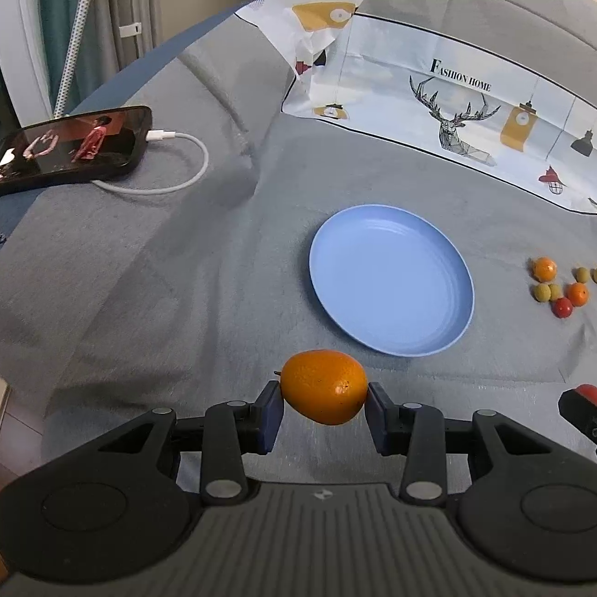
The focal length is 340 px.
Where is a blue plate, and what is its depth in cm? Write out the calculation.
Position in the image: (387, 276)
Endpoints: (320, 227), (462, 334)
Span in pixels = √((462 − 320)² + (334 − 227)²) = 178 px
Actual span ≈ 18.9 cm
Distance = focal length × actual span / span in pixels = 340 × 18.9 / 178 = 36.1 cm
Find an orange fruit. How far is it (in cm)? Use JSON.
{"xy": [324, 384], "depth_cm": 13.7}
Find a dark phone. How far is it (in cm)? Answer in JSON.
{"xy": [104, 143], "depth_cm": 18.5}
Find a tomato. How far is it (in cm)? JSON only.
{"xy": [587, 390], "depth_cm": 15.1}
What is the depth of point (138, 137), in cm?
19.3
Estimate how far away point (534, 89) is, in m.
0.462
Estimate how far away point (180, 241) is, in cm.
24.6
